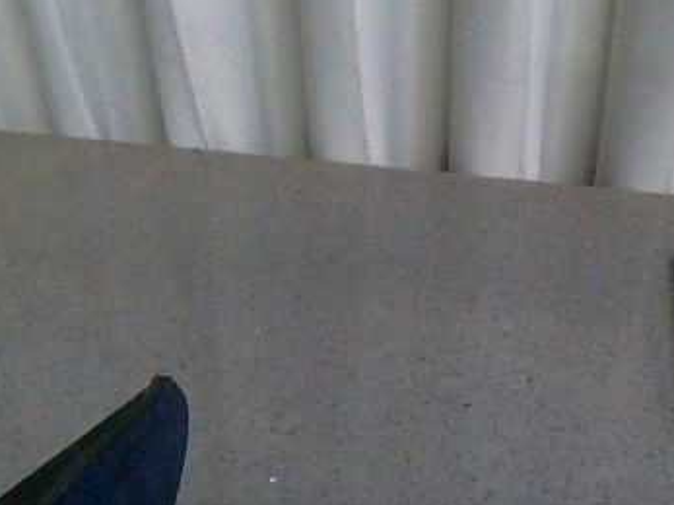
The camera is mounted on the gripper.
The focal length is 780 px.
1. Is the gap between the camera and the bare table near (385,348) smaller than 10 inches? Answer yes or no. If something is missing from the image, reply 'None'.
no
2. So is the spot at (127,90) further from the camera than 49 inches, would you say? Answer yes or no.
no
